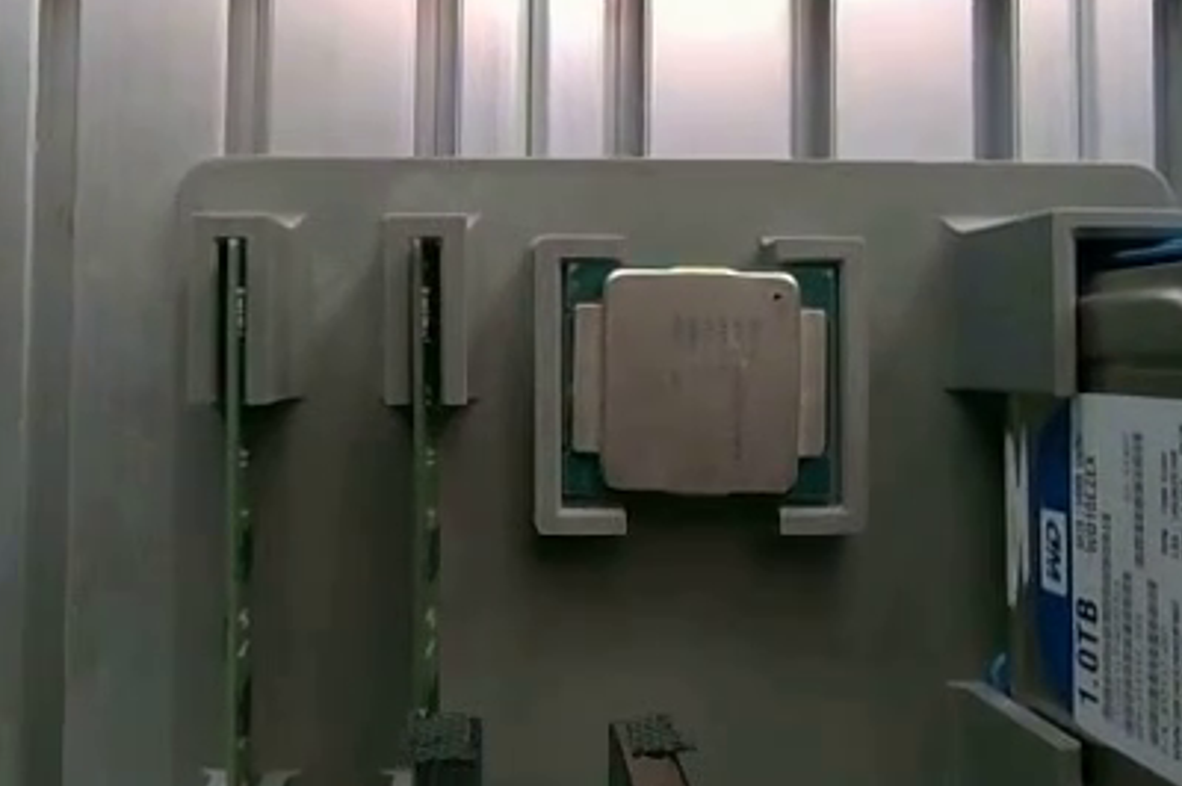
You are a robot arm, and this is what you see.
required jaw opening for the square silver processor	3.8 cm
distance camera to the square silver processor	22.3 cm
